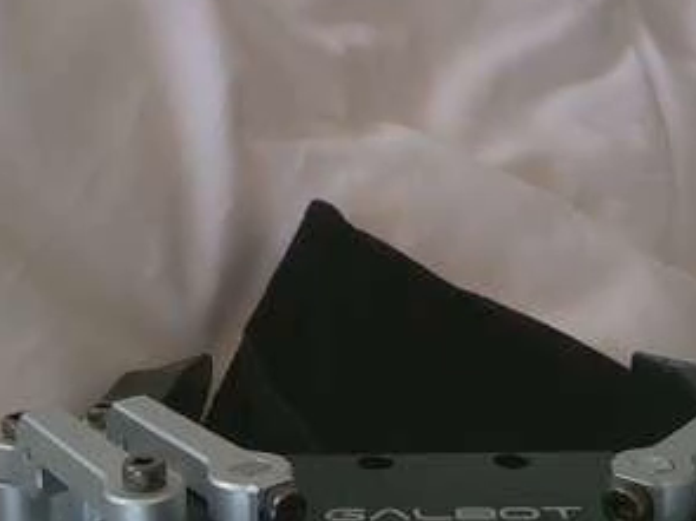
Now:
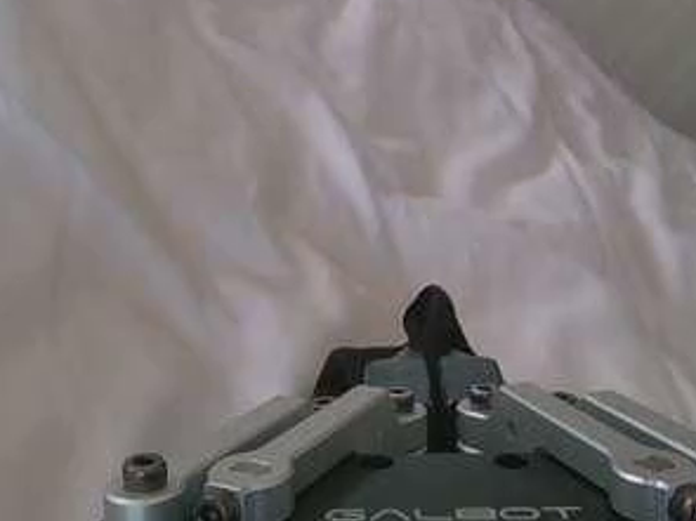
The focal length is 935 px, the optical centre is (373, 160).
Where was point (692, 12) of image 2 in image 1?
out of view
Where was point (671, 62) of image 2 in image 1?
out of view
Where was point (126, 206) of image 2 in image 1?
out of view
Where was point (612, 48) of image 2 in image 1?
out of view
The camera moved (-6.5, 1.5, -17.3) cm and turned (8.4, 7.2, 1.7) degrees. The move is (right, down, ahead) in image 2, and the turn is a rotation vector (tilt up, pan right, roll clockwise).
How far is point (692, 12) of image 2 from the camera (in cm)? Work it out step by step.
Same point in image 1: out of view, so can't triangulate
Depth by eye ≈ 362.0 cm
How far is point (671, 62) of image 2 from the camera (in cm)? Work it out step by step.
Same point in image 1: out of view, so can't triangulate
Depth by eye ≈ 369.9 cm
